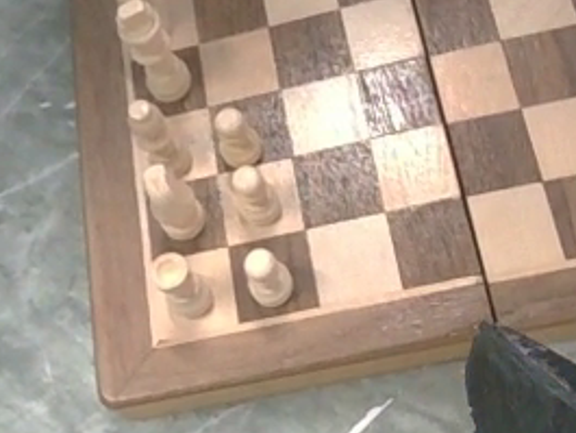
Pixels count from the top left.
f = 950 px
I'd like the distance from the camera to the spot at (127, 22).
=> Around 33.8cm.
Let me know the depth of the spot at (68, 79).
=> About 42.6cm from the camera.
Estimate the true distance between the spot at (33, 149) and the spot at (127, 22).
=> Looks like 10.3cm.
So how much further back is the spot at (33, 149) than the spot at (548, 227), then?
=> About 7.6cm.
